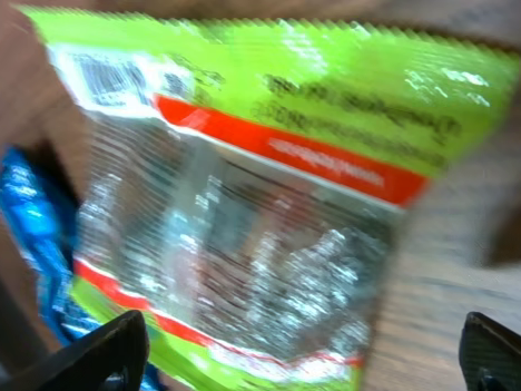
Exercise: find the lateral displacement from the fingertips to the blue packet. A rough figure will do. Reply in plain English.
Should be 146mm to the left.
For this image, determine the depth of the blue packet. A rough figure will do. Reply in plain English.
The camera is 199mm from the blue packet.
